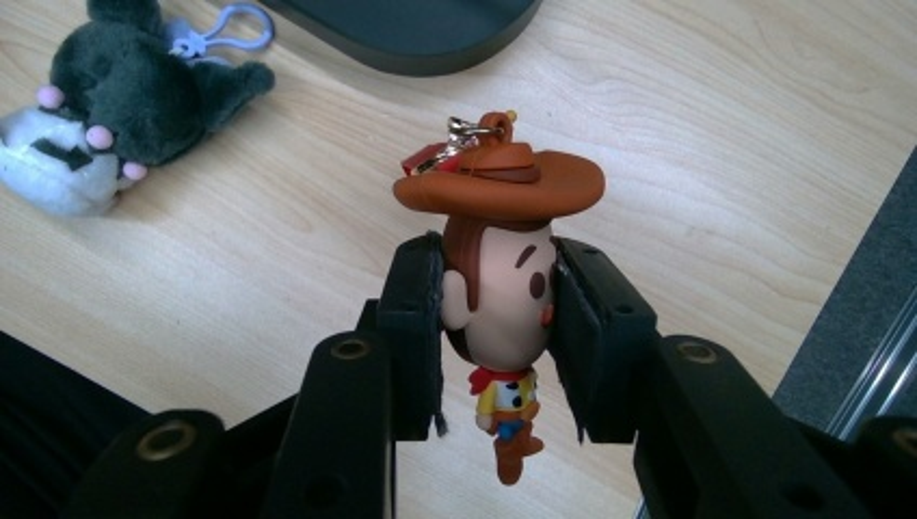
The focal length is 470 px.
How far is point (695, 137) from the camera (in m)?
0.27
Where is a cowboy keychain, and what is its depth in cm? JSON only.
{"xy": [483, 180], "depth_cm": 8.6}
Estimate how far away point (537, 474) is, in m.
0.27
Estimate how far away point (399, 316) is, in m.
0.08
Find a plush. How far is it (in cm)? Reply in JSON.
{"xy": [135, 102], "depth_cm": 21.7}
